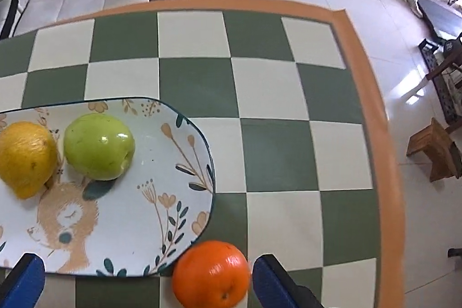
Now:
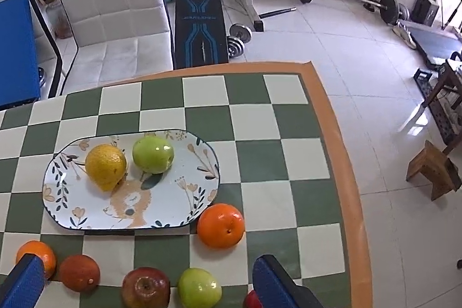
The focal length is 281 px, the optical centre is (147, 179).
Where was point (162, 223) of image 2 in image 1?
[114, 267]
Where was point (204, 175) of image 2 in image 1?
[187, 180]
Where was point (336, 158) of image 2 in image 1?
[381, 156]
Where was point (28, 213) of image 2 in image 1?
out of view
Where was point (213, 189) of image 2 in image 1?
[203, 211]
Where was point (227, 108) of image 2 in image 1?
[227, 63]
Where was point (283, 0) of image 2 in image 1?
out of view
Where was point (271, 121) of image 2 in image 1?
[296, 90]
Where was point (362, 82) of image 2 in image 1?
[366, 42]
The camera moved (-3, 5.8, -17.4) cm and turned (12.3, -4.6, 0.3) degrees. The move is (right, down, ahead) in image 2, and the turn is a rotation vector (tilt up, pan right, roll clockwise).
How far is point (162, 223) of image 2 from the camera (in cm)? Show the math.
Same point in image 1: (114, 267)
Lens distortion: small
With the camera's turn undone = (114, 267) rotated by (-12.3, 4.6, -0.3) degrees = (135, 339)
Shift in y = 339 - 223 = 116 px
Pixels from centre = 339 - 179 = 160 px
Depth = (focal length * move down - pixels from centre * move ahead) / shift = (281 * 5.8 - 160 * (-17.4)) / 116 = (1629.8 - (-2784)) / 116 = 4413.8 / 116 = 38.1 cm
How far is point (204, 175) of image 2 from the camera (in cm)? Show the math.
Same point in image 1: (187, 180)
Lens distortion: small
With the camera's turn undone = (187, 180) rotated by (-12.3, 4.6, -0.3) degrees = (212, 242)
Shift in y = 242 - 175 = 67 px
Pixels from centre = 242 - 179 = 63 px
Depth = (focal length * move down - pixels from centre * move ahead) / shift = (281 * 5.8 - 63 * (-17.4)) / 67 = (1629.8 - (-1096.2)) / 67 = 2726 / 67 = 40.7 cm
